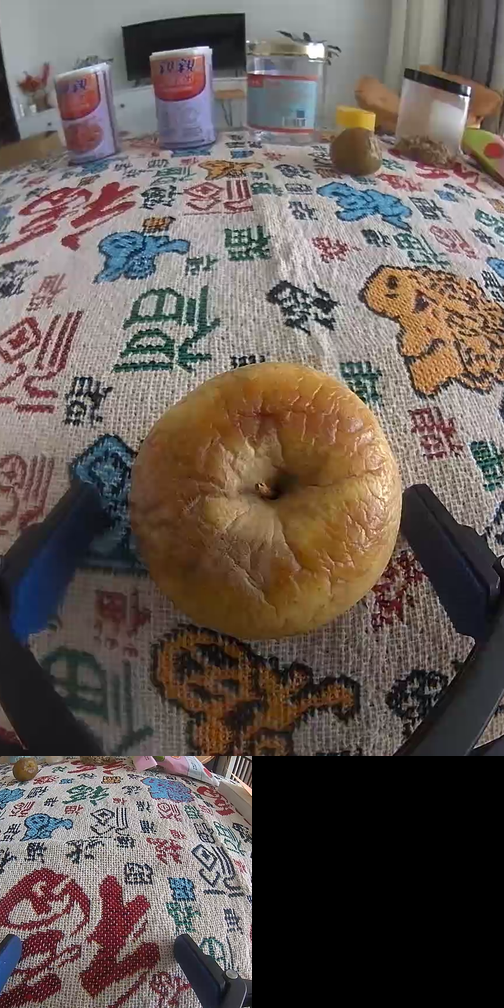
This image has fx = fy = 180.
the snack bag at (169, 758) distance to camera - 28.6 centimetres
point (154, 938) distance to camera - 11.6 centimetres
point (238, 894) distance to camera - 14.8 centimetres
point (235, 869) distance to camera - 16.6 centimetres
